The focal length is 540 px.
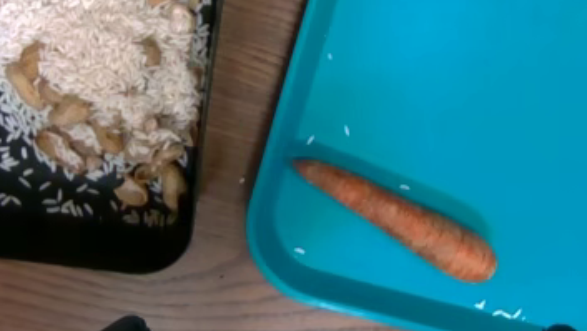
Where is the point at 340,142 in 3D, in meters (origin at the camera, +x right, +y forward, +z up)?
(0.026, 0.291, 0.013)

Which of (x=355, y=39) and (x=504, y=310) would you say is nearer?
(x=355, y=39)

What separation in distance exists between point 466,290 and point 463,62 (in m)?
0.133

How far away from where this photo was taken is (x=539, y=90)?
28.4 centimetres

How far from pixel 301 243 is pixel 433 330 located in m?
0.090

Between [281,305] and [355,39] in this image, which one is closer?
[355,39]

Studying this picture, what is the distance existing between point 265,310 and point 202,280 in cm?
4.0

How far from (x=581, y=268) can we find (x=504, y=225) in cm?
5.8

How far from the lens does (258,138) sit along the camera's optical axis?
29.3cm

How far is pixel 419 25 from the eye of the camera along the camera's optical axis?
10.87 inches

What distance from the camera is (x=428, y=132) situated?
289 mm

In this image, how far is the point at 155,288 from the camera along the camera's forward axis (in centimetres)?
31.2

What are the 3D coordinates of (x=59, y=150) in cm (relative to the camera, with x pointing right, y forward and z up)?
(-11.8, 28.6, 0.8)

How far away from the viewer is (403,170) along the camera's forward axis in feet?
0.966

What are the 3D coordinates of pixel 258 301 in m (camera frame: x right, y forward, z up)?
(-0.019, 0.315, -0.078)

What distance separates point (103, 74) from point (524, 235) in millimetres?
243

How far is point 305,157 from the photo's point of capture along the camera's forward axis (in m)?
0.292

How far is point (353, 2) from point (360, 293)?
0.159 metres

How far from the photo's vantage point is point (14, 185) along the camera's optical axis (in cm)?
29.4

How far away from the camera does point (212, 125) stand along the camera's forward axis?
29.2 centimetres

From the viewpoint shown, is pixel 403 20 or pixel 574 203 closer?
pixel 403 20
